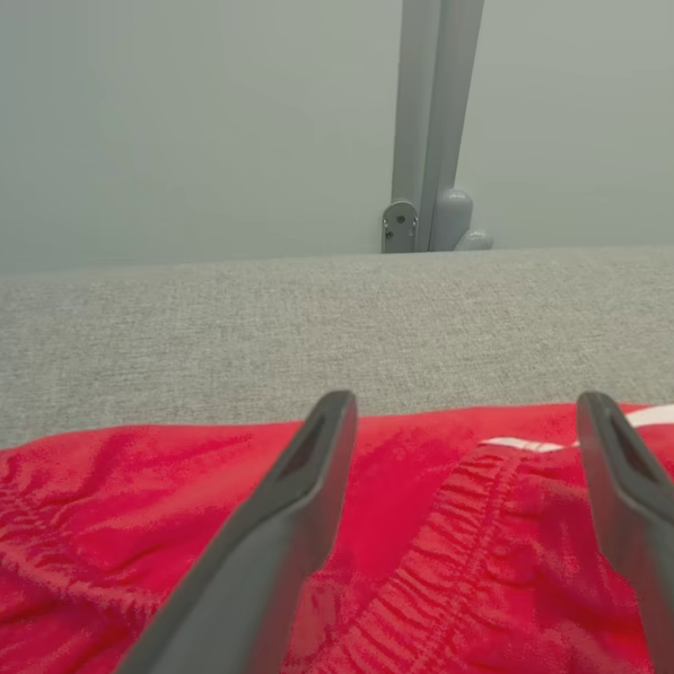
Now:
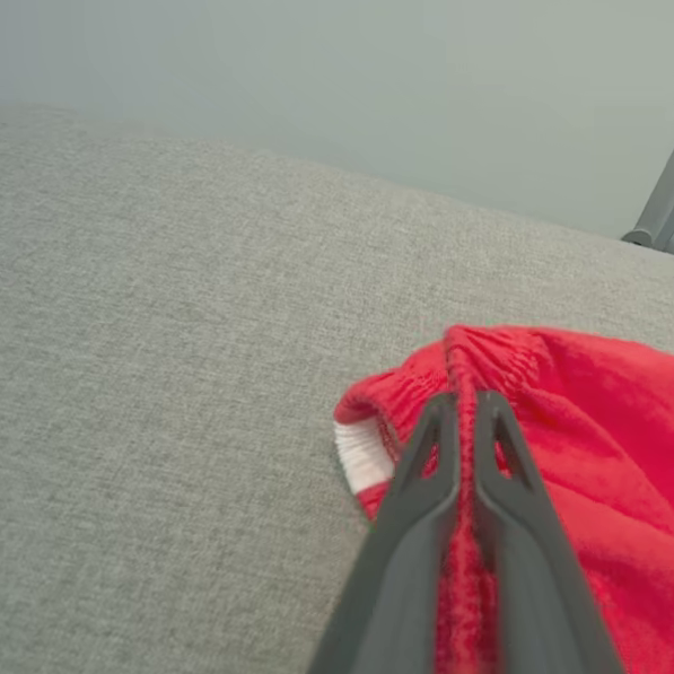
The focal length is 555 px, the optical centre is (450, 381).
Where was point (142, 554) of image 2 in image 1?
out of view
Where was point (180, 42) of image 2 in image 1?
out of view
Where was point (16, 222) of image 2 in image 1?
out of view
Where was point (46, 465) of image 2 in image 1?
out of view
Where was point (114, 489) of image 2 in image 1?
out of view
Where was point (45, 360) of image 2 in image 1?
out of view
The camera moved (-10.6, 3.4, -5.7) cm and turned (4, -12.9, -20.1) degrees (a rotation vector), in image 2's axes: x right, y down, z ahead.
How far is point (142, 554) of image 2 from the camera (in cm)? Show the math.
In image 1: out of view, so can't triangulate
Depth by eye ≈ 12.3 cm
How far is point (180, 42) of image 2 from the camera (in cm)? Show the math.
In image 1: out of view, so can't triangulate
Depth by eye ≈ 47.4 cm
